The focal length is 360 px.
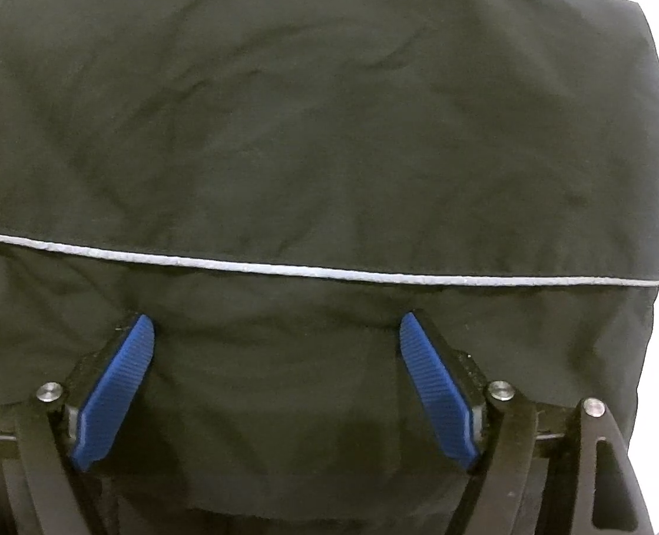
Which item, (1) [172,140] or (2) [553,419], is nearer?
(2) [553,419]

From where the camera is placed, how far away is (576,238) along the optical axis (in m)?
0.13

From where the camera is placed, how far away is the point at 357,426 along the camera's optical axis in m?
0.11

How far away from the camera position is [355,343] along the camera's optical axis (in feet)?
0.38

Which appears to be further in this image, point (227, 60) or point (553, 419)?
point (227, 60)

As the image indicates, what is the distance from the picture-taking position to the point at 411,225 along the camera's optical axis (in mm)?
116

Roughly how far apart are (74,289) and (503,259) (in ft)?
0.50

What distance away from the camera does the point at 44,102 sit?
0.09 m

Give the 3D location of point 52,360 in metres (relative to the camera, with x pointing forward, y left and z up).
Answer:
(0.091, 0.090, -0.034)

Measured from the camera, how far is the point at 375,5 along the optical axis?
4.35 inches

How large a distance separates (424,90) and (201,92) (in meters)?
0.08

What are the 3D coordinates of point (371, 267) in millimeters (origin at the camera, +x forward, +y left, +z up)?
(114, -13, 0)

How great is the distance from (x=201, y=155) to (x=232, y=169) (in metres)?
0.01

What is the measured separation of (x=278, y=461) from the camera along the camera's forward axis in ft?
0.34

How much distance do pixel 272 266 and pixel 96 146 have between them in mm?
72

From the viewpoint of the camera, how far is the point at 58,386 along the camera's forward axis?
6.6 centimetres

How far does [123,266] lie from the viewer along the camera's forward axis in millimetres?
101

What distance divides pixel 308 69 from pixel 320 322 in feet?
0.27

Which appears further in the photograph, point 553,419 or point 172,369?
point 172,369

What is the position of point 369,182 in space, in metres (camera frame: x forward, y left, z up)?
(0.114, -0.013, 0.027)

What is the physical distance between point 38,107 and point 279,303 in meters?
0.12
